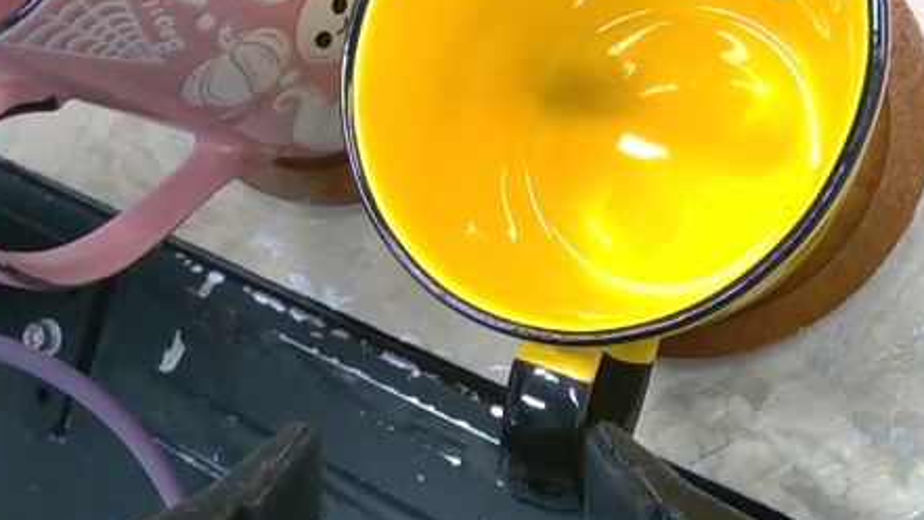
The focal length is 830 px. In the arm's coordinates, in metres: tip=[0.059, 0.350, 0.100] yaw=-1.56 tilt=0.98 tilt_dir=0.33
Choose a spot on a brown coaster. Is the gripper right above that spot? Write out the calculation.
Brown coaster: at (874, 217)
Spot straight below the gripper: (584, 418)
Offset right in the image ≈ 0.073 m
Offset up in the image ≈ 0.048 m
Image right, in the arm's axes = (cos(yaw), sin(yaw)) = (cos(-1.56), sin(-1.56)) = (0.011, -1.000)
Image up, in the arm's axes = (-sin(yaw), cos(yaw)) = (1.000, 0.011)
Move = offset right × image right + offset up × image up = 0.073 × (0.011, -1.000) + 0.048 × (1.000, 0.011) = (0.049, -0.072) m
Target = tip + move = (0.059, 0.350) + (0.049, -0.072) = (0.108, 0.278) m
Length of the move = √(0.049² + (-0.072)²) = 0.087 m
Lined up (within 0.02 m)? 0.087 ≥ 0.02, so no
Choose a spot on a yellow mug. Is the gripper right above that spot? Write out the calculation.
Yellow mug: at (619, 45)
Spot straight below the gripper: (584, 418)
Offset right in the image ≈ 0.022 m
Offset up in the image ≈ 0.084 m
Image right, in the arm's axes = (cos(yaw), sin(yaw)) = (cos(-1.56), sin(-1.56)) = (0.011, -1.000)
Image up, in the arm's axes = (-sin(yaw), cos(yaw)) = (1.000, 0.011)
Move = offset right × image right + offset up × image up = 0.022 × (0.011, -1.000) + 0.084 × (1.000, 0.011) = (0.084, -0.021) m
Target = tip + move = (0.059, 0.350) + (0.084, -0.021) = (0.143, 0.329) m
Length of the move = √(0.084² + (-0.021)²) = 0.087 m
Lined up (within 0.02 m)? 0.087 ≥ 0.02, so no
